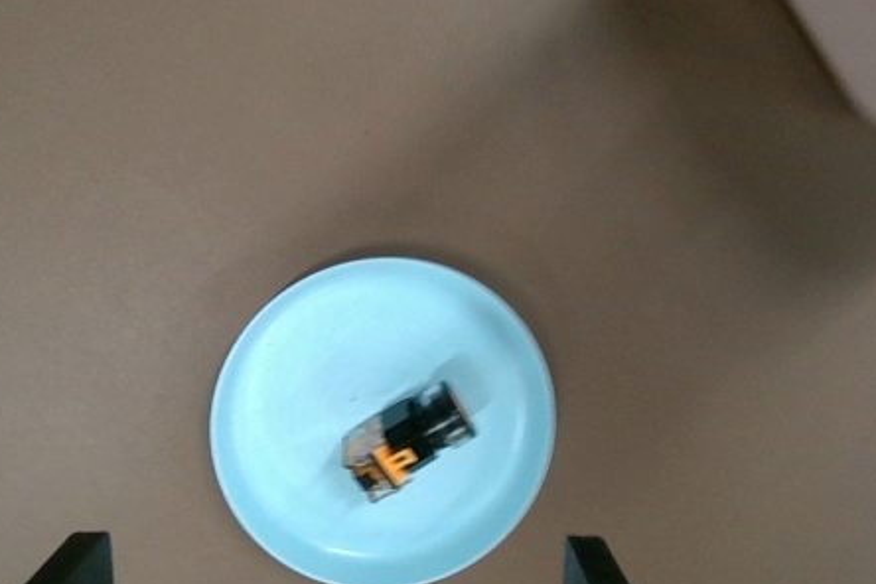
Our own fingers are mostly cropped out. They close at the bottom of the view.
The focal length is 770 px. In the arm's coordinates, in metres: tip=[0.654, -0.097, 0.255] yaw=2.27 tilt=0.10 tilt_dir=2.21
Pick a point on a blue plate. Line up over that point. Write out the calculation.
Blue plate: pixel (365, 330)
Going straight down, the gripper lands at: (323, 361)
Error right in the picture ≈ 0.024 m
Error up in the picture ≈ 0.016 m
Picture right, in the arm's axes = (cos(yaw), sin(yaw)) = (cos(2.27), sin(2.27)) = (-0.644, 0.765)
Picture up, in the arm's axes = (-sin(yaw), cos(yaw)) = (-0.765, -0.644)
Move = error right · picture right + error up · picture up = 0.024 · (-0.644, 0.765) + 0.016 · (-0.765, -0.644) = (-0.028, 0.008) m
New position = tip + move = (0.654, -0.097) + (-0.028, 0.008) = (0.626, -0.089) m
Distance to move = √((-0.028)² + 0.008²) = 0.029 m
Already lined up (within 0.02 m)? 0.029 ≥ 0.02, so no
